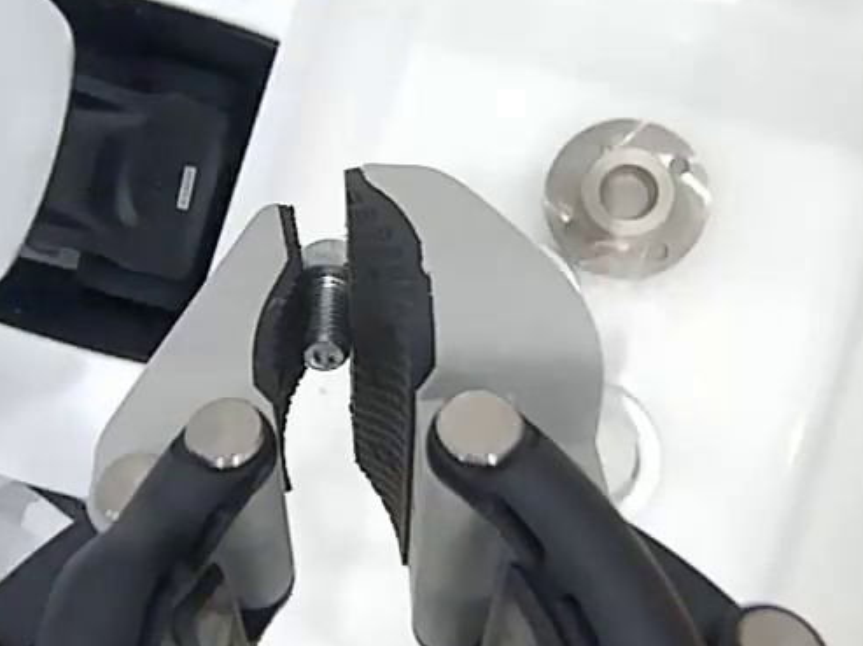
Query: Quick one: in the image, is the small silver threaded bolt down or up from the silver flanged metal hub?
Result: down
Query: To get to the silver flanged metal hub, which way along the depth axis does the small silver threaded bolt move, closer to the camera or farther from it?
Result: farther
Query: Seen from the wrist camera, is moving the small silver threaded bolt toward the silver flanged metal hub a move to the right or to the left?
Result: right
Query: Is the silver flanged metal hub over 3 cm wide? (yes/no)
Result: yes
